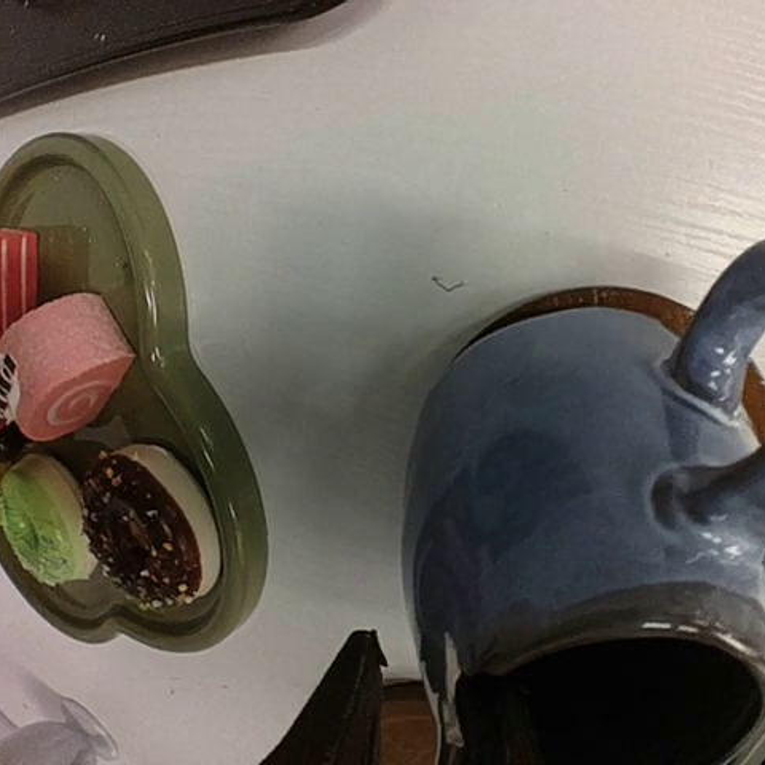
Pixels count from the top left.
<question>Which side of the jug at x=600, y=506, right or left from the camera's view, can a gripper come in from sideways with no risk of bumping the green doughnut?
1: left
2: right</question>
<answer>2</answer>
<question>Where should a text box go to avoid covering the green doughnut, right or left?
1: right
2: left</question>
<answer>1</answer>
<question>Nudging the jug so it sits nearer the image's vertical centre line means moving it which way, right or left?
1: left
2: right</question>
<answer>1</answer>
